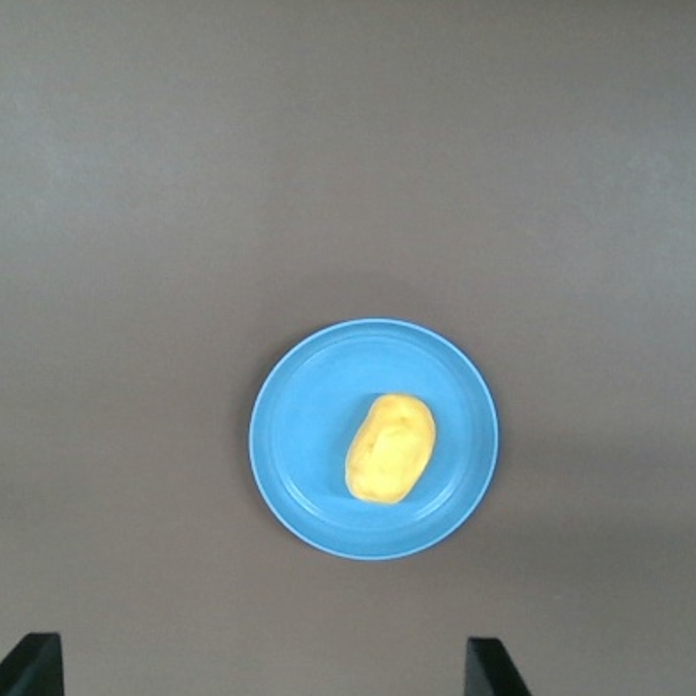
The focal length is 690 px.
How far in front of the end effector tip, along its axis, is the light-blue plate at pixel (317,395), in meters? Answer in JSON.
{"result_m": 0.400}
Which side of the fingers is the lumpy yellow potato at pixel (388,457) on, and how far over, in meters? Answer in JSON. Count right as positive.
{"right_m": 0.069}
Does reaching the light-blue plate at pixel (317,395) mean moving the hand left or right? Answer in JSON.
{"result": "right"}
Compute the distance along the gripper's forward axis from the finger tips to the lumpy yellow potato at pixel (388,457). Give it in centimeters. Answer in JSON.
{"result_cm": 35.5}
